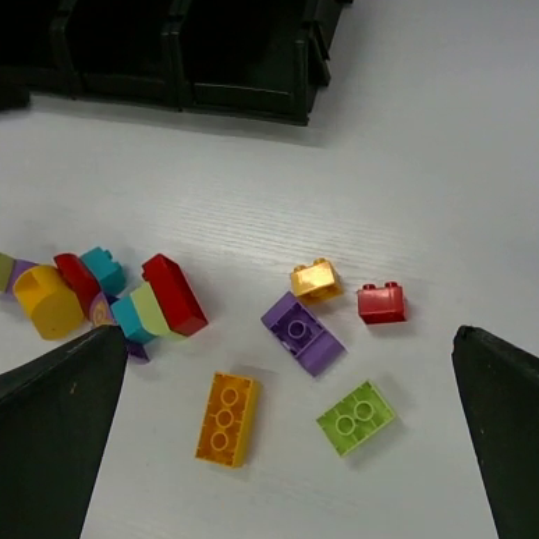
**If the next step is grabbing the lime green brick at column 364, row 412, which way, right or left in the camera image, should the gripper head?**
Right

**Suppose the lime green brick at column 364, row 412 stays put and the gripper edges left from the camera's view. Does the gap between them shrink?**
No

